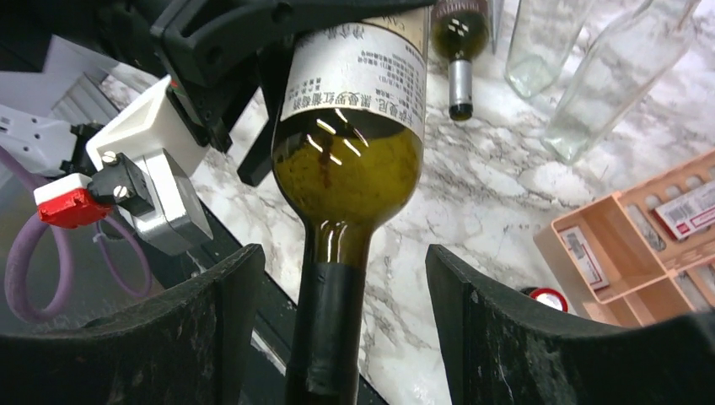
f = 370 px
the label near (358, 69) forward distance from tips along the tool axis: 6.3 cm
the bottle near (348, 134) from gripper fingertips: 4.8 cm
